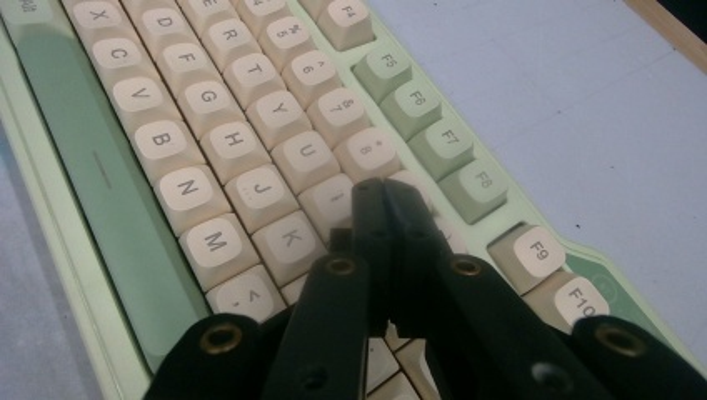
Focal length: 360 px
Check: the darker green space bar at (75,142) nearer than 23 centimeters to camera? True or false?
true

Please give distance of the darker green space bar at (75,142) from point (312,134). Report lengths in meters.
about 0.070 meters

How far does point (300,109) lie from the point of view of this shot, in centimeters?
about 12.5 centimeters

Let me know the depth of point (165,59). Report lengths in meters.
about 0.124 meters

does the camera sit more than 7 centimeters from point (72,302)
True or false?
true

